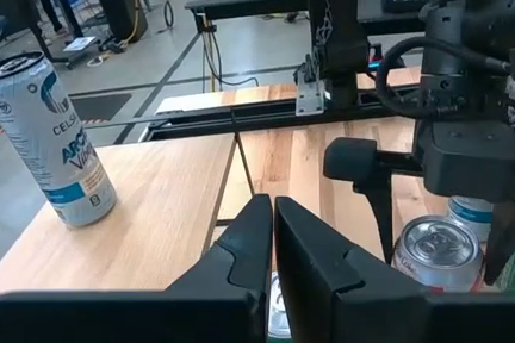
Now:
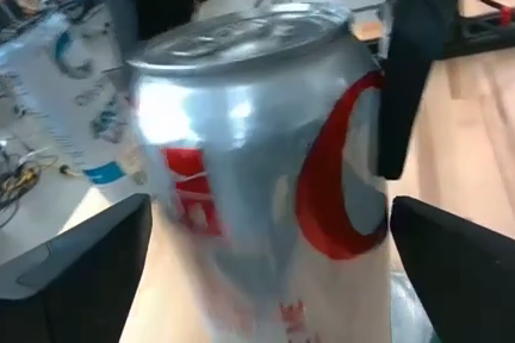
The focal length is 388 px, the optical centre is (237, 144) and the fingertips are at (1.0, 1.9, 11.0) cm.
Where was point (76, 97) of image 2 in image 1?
[54, 127]
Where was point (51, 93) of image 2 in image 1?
[34, 123]
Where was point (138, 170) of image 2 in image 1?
[94, 194]
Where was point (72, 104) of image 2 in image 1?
[50, 132]
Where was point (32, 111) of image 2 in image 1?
[13, 136]
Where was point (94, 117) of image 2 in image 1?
[66, 145]
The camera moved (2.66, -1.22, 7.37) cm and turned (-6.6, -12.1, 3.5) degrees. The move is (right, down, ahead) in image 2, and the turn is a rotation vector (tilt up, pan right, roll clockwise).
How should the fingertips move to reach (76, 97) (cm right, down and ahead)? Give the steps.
In image 1: (54, 127)
Lens distortion: small
Corrected for the turn = (54, 127) rotated by (6.6, 12.1, -3.5) degrees = (143, 93)
Disparity in x = 143 − 76 = 67 px
Pixels from centre = 143 − 237 = -94 px
Depth = (focal length × move right − pixels from centre × move ahead) ÷ disparity = (388 × 2.66 − (-94) × 7.37) ÷ 67 = (1032.08 − (-692.78)) ÷ 67 = 1724.86 ÷ 67 = 25.7 cm
Right of the camera = (x − centre x) × depth ÷ focal length = (76 − 237) × 25.7 ÷ 388 = -10.7 cm
Down from the camera = (y − centre y) × depth ÷ focal length = (97 − 144) × 25.7 ÷ 388 = -3.1 cm
From the fingertips = (right, down, depth) − fingertips = (-10.7, -3.1, 25.7) − (1.0, 1.9, 11.0) = (-11.7, -5.0, 14.7) cm
Would the fingertips close on that exact spot? no
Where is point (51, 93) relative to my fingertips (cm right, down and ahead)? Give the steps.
In image 1: (34, 123)
Lens distortion: small
Corrected for the turn = (34, 123) rotated by (6.6, 12.1, -3.5) degrees = (126, 90)
Disparity in x = 126 − 51 = 75 px
Pixels from centre = 126 − 237 = -111 px
Depth = (focal length × move right − pixels from centre × move ahead) ÷ disparity = (388 × 2.66 − (-111) × 7.37) ÷ 75 = (1032.08 − (-818.07)) ÷ 75 = 1850.15 ÷ 75 = 24.7 cm
Right of the camera = (x − centre x) × depth ÷ focal length = (51 − 237) × 24.7 ÷ 388 = -11.8 cm
Down from the camera = (y − centre y) × depth ÷ focal length = (93 − 144) × 24.7 ÷ 388 = -3.2 cm
From the fingertips = (right, down, depth) − fingertips = (-11.8, -3.2, 24.7) − (1.0, 1.9, 11.0) = (-12.8, -5.1, 13.7) cm
Would the fingertips close on that exact spot? no
